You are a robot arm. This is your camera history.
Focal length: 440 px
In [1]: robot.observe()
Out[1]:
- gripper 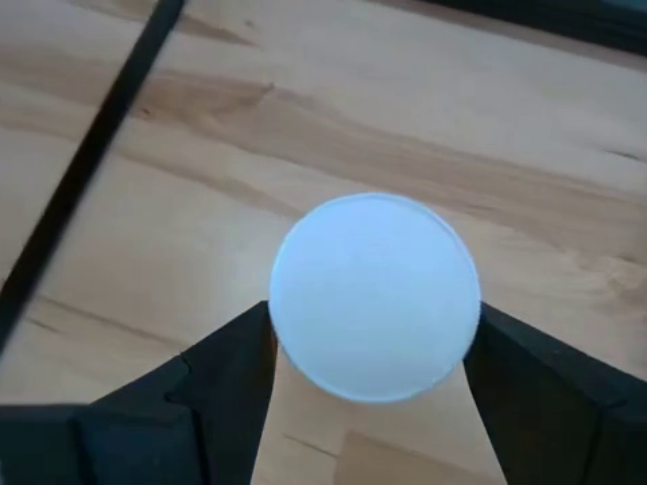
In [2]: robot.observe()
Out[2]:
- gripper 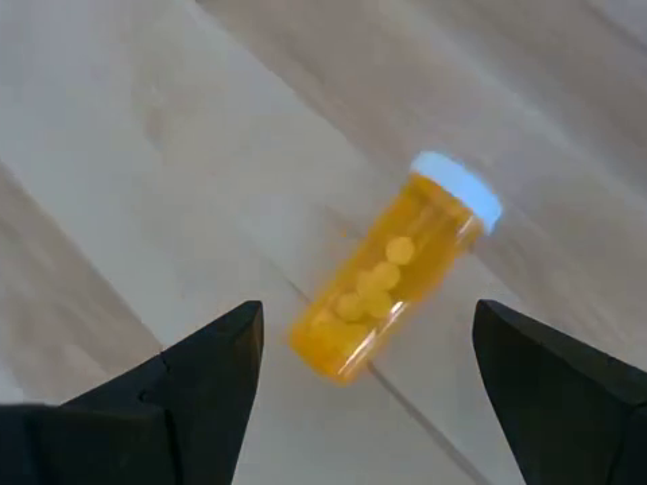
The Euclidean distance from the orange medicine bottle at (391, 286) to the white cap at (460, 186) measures 3 cm.
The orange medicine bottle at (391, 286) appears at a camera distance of 12 cm.
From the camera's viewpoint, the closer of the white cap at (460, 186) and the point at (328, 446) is the white cap at (460, 186).
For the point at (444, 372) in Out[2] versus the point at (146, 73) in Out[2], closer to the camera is the point at (444, 372) in Out[2].
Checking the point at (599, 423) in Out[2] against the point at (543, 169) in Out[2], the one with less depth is the point at (599, 423) in Out[2].
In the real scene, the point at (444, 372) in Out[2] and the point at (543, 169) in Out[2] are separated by 7 cm, point to point.
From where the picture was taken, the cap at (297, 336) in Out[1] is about 8 cm away.
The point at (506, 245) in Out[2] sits 13 cm from the camera.
